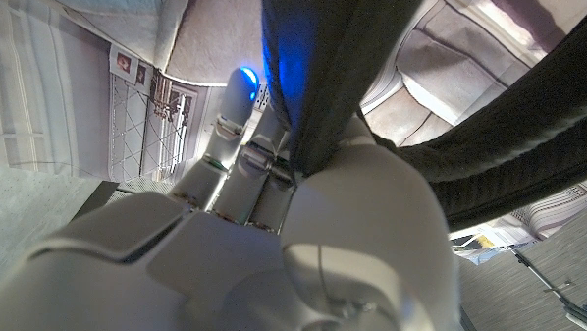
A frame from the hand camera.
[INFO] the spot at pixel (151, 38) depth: 365 mm.
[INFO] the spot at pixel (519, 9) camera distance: 404 mm.
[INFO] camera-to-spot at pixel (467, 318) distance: 1718 mm.
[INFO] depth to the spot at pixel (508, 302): 1542 mm.
